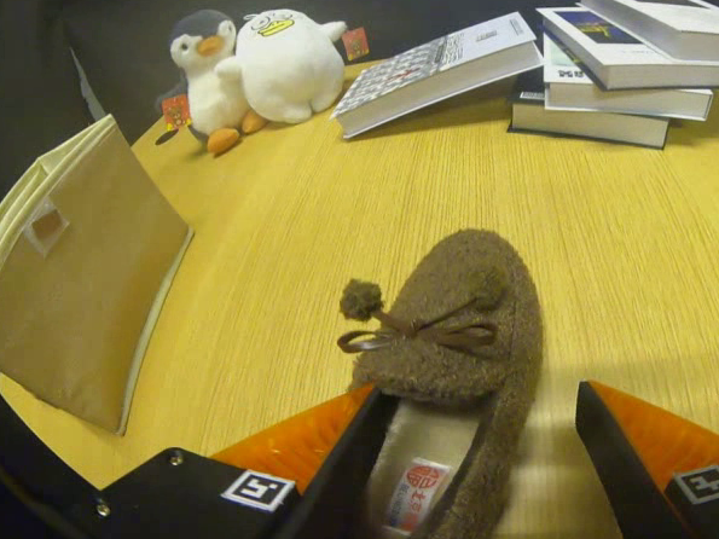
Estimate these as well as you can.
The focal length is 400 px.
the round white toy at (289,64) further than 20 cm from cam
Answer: Yes
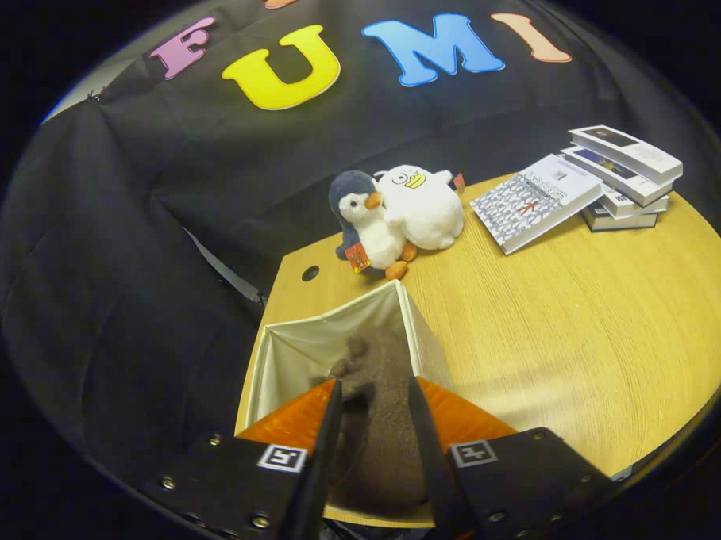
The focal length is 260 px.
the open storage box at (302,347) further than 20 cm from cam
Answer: Yes
